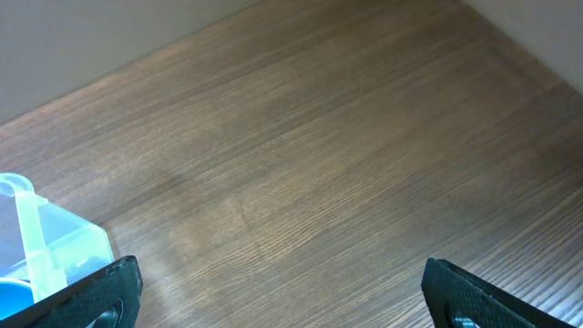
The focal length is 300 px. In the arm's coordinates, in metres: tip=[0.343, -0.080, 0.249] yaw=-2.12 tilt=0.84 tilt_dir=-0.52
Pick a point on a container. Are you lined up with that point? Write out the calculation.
Container: at (43, 231)
Going straight down, the gripper lands at: (297, 286)
Error right in the picture ≈ -0.206 m
Error up in the picture ≈ 0.038 m
Picture right, in the arm's axes = (cos(yaw), sin(yaw)) = (cos(-2.12), sin(-2.12)) = (-0.522, -0.853)
Picture up, in the arm's axes = (-sin(yaw), cos(yaw)) = (0.853, -0.522)
Move = error right × picture right + error up × picture up = -0.206 × (-0.522, -0.853) + 0.038 × (0.853, -0.522) = (0.140, 0.156) m
Goal = tip + move = (0.343, -0.080) + (0.140, 0.156) = (0.483, 0.076) m
Length of the move = √(0.140² + 0.156²) = 0.210 m
Lined up (within 0.02 m)? 0.210 ≥ 0.02, so no
